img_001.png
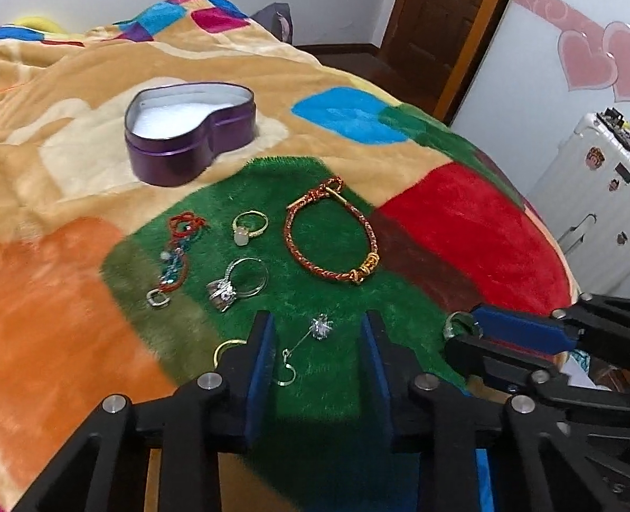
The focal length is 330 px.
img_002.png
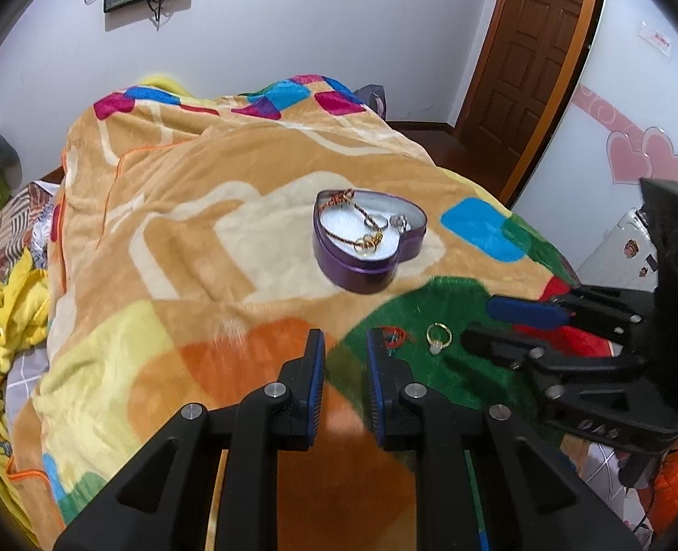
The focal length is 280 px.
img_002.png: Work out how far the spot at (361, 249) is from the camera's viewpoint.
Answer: 21 cm
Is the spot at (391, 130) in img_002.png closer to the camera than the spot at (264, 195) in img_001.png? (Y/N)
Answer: N
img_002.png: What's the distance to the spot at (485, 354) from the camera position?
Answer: 13 cm
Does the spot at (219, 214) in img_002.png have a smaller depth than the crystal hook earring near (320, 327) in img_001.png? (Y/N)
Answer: N
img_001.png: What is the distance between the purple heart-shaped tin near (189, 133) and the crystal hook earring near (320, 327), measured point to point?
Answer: 13 cm
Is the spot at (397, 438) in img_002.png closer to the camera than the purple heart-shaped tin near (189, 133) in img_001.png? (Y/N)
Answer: Y
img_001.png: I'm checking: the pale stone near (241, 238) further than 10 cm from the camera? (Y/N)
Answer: Y
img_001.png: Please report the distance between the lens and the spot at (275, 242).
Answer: 17 cm
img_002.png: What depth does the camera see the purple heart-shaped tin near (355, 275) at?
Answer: 20 cm
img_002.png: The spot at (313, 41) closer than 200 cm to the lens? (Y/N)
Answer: Y
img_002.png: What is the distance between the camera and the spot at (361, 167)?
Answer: 32 cm
